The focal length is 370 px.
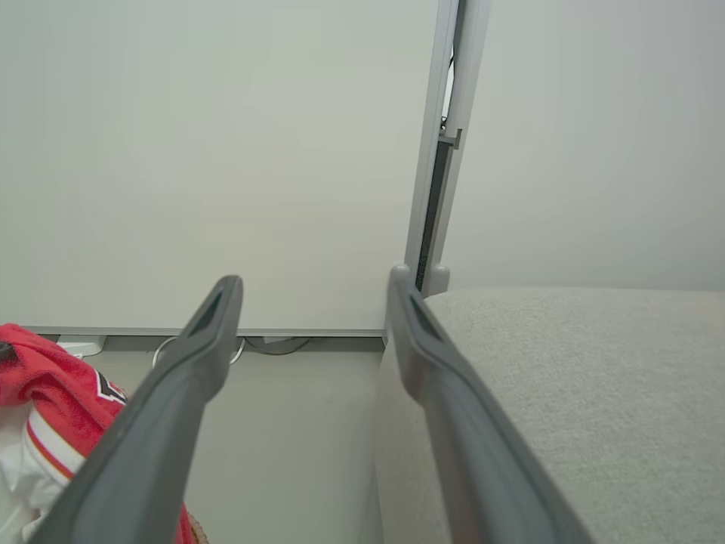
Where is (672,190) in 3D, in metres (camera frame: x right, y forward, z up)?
(0.579, 0.740, 0.152)

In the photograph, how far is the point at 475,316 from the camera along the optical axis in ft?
1.36

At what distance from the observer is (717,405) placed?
0.29 m

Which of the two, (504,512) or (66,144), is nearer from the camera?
(504,512)

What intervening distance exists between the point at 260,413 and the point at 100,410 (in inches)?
21.57

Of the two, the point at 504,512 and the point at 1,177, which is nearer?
the point at 504,512

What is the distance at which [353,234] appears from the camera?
0.71m

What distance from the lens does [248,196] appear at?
654 millimetres

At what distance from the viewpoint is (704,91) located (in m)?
0.66

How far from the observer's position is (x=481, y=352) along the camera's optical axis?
36.0 cm

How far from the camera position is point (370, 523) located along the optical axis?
544mm

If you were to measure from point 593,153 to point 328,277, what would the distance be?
0.53 m

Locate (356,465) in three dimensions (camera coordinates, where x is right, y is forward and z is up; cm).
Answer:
(-1.1, 62.3, -32.6)

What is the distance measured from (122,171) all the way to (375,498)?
69.2cm

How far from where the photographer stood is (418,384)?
84 millimetres

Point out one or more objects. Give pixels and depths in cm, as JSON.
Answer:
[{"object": "lifted clothing", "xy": [50, 384], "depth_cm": 17.8}]

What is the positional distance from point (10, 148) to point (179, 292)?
0.39 meters

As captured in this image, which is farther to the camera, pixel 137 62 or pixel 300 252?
pixel 300 252
